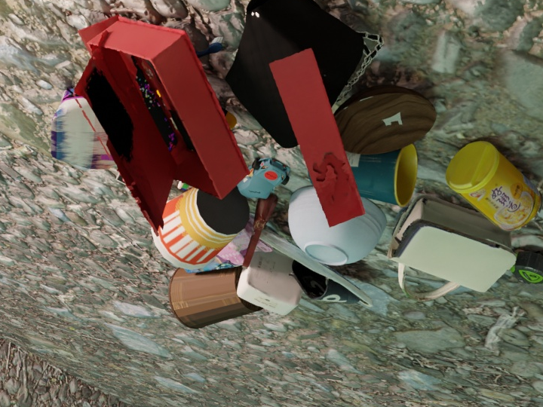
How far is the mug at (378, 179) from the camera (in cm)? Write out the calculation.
Endpoints: (350, 167), (418, 167)
Real size ≈ 8.4 cm
Apparent size = 418 − 350 = 68 px
Focal length ≈ 690 px
Depth = focal length × real size / apparent size = 690 × 8.4 / 68 = 85.2 cm
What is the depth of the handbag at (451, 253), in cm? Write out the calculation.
Endpoints: (387, 253), (515, 253)
Real size ≈ 18.0 cm
Apparent size = 515 − 387 = 128 px
Depth = focal length × real size / apparent size = 690 × 18.0 / 128 = 97.0 cm
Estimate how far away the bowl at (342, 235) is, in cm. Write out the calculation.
Endpoints: (287, 223), (386, 223)
Real size ≈ 14.7 cm
Apparent size = 386 − 287 = 99 px
Depth = focal length × real size / apparent size = 690 × 14.7 / 99 = 102.5 cm
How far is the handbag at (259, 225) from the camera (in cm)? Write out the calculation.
Endpoints: (274, 194), (242, 266)
Real size ≈ 11.9 cm
Apparent size = √((274 − 242)² + (266 − 194)²) = 79 px
Depth = focal length × real size / apparent size = 690 × 11.9 / 79 = 103.9 cm
